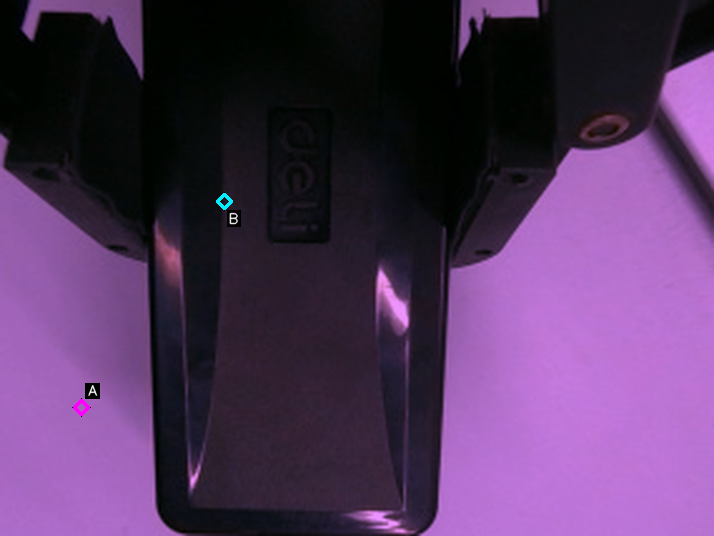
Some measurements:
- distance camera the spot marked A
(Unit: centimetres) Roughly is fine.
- 15 cm.
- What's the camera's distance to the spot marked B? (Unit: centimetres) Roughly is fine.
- 8 cm.
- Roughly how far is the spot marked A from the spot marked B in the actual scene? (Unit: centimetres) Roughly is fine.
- 10 cm.
